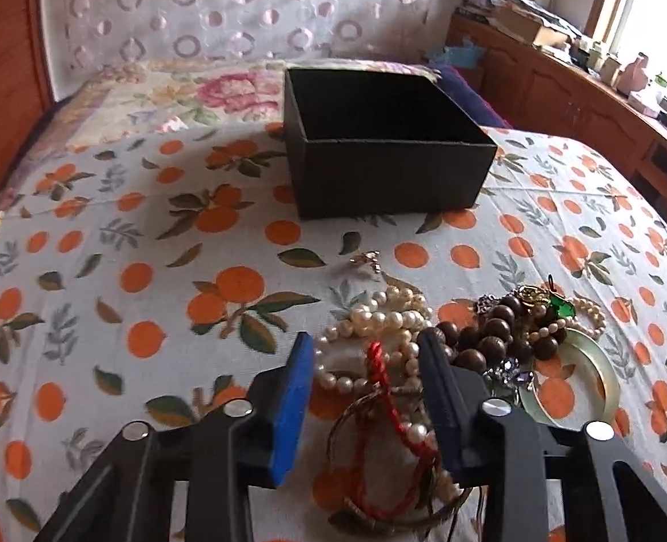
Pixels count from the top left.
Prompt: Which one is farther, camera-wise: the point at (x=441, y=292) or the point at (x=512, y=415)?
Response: point at (x=441, y=292)

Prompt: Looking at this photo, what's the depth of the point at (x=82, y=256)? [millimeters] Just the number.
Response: 182

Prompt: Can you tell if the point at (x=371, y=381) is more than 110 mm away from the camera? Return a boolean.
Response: true

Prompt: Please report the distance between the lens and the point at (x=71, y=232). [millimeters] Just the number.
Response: 193

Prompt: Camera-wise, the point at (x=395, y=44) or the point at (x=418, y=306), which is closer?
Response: point at (x=418, y=306)

